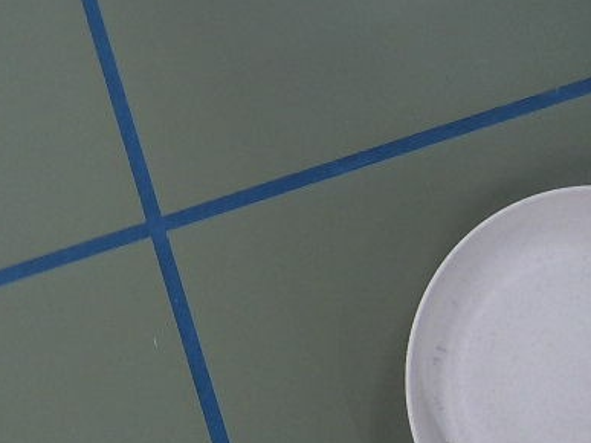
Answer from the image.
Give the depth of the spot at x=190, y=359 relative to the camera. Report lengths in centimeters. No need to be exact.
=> Approx. 43 cm
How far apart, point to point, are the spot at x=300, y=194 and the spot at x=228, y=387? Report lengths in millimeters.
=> Approx. 128 mm
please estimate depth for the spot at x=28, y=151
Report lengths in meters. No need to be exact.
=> Approx. 0.45 m
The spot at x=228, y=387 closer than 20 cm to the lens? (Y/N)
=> N
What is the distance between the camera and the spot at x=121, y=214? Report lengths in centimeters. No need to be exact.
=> Approx. 45 cm
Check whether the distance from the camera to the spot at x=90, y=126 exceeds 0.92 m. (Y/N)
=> N
